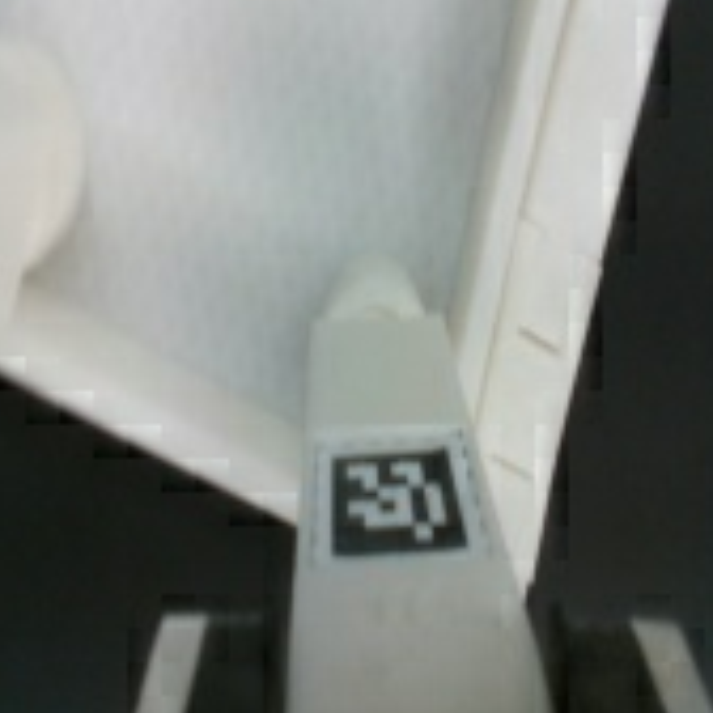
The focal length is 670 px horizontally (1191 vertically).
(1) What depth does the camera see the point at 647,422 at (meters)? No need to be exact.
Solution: Roughly 0.20 m.
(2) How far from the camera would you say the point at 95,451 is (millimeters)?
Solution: Close to 203 mm.
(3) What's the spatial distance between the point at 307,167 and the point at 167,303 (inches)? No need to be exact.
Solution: approx 2 in
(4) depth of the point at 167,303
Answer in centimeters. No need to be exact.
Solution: Roughly 19 cm from the viewpoint.
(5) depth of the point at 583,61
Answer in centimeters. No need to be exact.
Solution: 16 cm or so.
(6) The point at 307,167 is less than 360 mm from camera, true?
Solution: Yep
